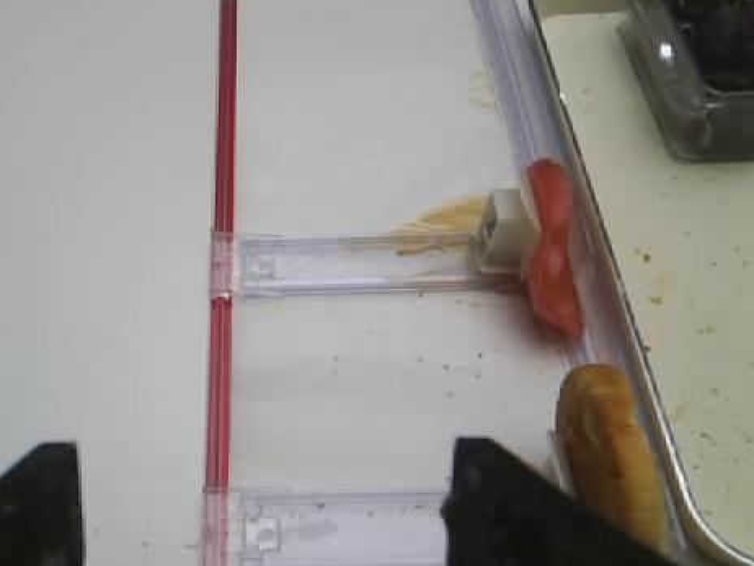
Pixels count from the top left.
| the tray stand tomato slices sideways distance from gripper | 12.8 cm right |
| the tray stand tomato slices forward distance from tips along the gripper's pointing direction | 22.8 cm |
